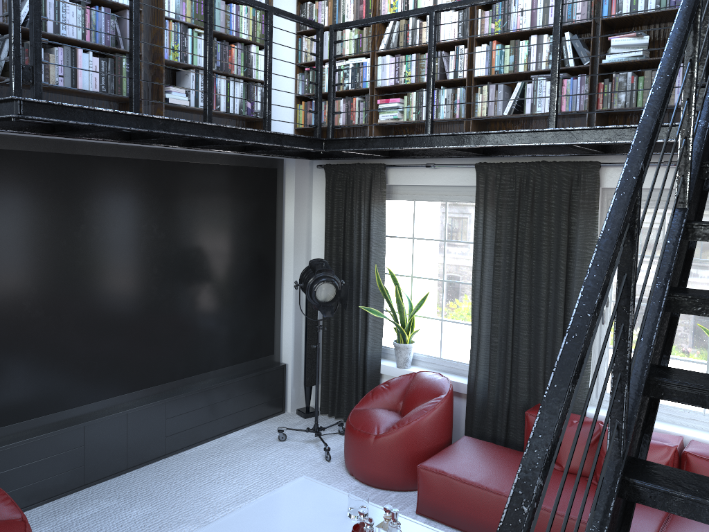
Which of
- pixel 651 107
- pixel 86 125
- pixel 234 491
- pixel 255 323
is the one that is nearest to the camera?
pixel 651 107

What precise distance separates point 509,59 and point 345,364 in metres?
2.97

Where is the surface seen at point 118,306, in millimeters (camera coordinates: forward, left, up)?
(4510, 1733, -479)

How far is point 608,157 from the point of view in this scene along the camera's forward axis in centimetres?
427

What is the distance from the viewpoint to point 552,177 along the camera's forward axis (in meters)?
4.42

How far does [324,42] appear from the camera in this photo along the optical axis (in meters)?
5.43

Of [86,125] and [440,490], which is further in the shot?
[440,490]

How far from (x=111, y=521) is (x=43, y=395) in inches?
37.4

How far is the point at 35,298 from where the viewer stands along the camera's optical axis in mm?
4028

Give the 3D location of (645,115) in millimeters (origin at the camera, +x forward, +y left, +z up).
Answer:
(1324, -628, 272)

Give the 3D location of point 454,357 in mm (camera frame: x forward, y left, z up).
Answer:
(5238, -854, -987)

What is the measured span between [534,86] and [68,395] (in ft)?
12.8

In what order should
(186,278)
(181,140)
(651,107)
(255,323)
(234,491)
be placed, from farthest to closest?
(255,323) > (186,278) > (181,140) > (234,491) > (651,107)

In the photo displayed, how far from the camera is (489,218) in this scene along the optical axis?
4.70 meters

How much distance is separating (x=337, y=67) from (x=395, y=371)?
8.87 ft

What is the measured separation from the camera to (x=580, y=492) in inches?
144

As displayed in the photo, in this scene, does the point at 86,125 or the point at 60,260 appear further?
the point at 60,260

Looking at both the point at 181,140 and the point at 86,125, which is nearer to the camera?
the point at 86,125

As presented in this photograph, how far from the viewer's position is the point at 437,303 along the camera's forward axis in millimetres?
5316

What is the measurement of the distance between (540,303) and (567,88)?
5.00ft

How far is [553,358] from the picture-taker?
14.5 ft

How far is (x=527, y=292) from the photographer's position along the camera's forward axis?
4.55 m

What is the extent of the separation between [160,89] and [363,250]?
2172 millimetres
